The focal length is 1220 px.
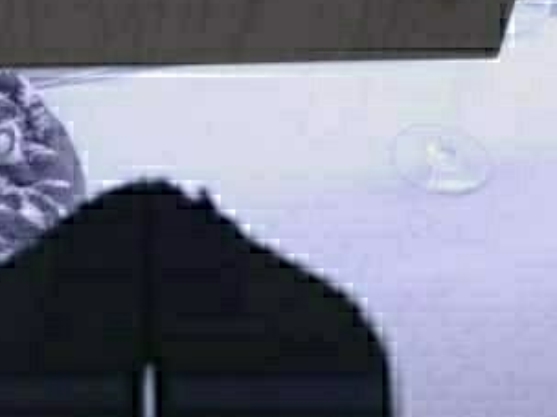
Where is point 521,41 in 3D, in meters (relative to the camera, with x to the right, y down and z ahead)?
(0.193, -0.134, 0.991)

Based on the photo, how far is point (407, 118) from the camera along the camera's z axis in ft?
2.978

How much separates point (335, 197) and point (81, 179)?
0.173 m

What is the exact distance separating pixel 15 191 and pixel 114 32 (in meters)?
0.367

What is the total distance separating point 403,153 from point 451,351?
0.589 ft

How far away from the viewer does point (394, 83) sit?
0.935m

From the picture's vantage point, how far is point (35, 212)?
0.773 m

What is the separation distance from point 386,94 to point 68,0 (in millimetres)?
528

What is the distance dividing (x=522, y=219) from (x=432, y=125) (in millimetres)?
106

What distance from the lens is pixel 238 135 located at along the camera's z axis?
0.875 metres

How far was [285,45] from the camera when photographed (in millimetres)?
460

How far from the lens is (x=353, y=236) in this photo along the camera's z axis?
2.668 ft

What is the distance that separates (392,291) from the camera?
780 millimetres

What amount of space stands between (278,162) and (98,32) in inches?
16.99

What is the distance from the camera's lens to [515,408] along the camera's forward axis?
724 mm

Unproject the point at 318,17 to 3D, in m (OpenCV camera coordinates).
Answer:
(0.015, -0.072, 0.456)

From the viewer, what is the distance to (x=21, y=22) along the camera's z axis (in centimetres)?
42.1

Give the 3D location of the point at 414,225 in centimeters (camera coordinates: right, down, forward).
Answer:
(9.1, 1.1, 82.7)
